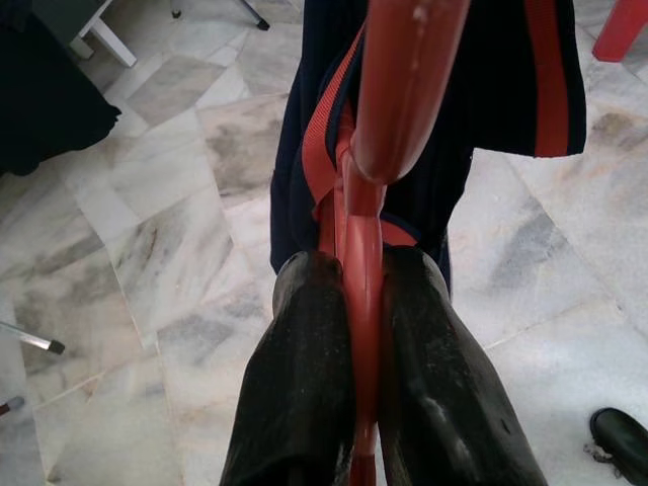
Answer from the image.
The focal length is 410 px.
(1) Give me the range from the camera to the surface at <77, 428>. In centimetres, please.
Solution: It's 92.5 cm away.
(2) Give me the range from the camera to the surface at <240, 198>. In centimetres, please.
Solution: It's 104.6 cm away.
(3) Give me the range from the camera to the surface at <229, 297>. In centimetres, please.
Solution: It's 94.7 cm away.
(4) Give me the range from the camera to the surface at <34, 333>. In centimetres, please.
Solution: It's 99.3 cm away.
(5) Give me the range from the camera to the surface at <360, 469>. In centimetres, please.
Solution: It's 7.5 cm away.
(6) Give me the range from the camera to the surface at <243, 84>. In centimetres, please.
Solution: It's 121.3 cm away.
